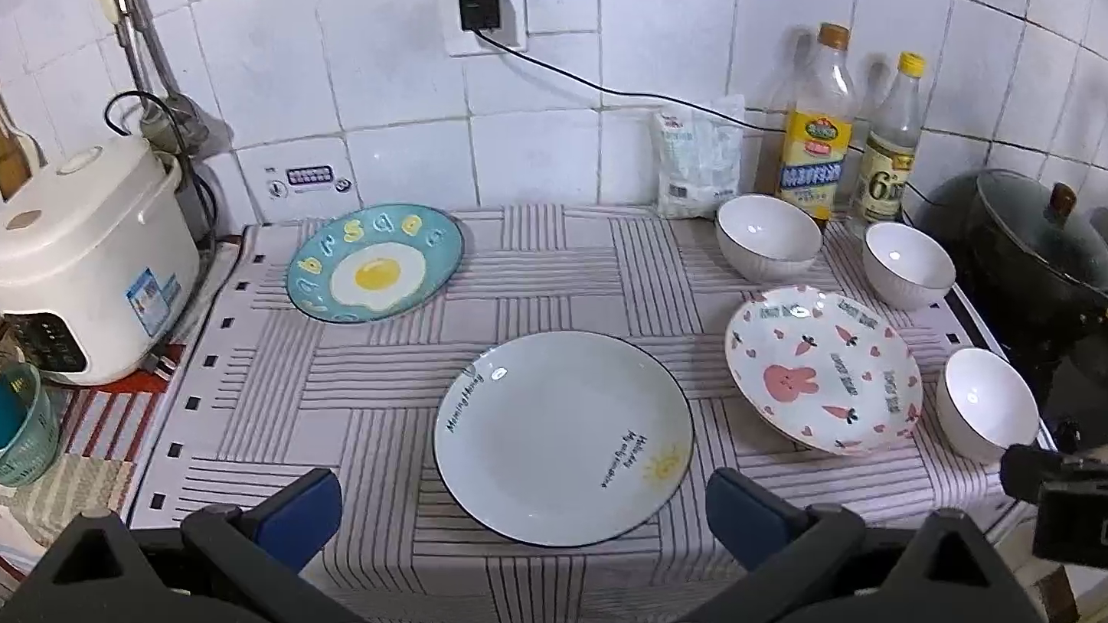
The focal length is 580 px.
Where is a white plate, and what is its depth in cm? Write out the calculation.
Location: (563, 438)
Endpoints: (432, 439), (694, 439)
Apparent size = 694 − 432 = 262 px
Real size ≈ 21.2 cm
Depth = focal length × real size / apparent size = 580 × 21.2 / 262 = 46.9 cm
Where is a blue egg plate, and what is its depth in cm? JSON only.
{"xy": [375, 262], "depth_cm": 65.3}
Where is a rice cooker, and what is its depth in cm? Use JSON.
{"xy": [86, 259], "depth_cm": 45.8}
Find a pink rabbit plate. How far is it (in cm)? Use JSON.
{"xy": [823, 370], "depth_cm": 51.0}
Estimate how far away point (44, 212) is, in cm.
48.0
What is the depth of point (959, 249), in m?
0.612
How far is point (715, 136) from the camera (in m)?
0.621
